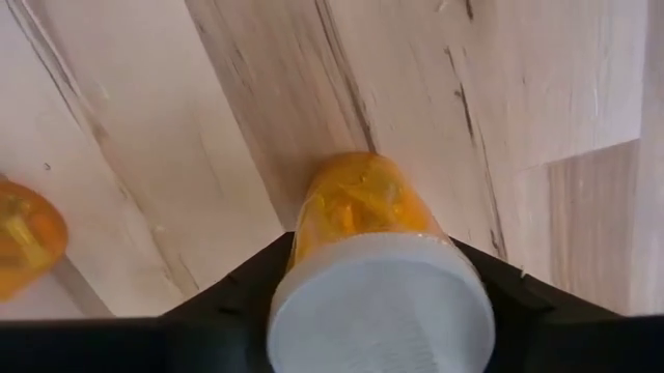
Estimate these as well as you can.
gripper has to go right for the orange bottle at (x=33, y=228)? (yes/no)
No.
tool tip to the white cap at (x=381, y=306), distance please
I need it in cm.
Approx. 4.9 centimetres.
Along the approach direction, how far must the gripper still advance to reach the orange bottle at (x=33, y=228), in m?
Approx. 0.010 metres.
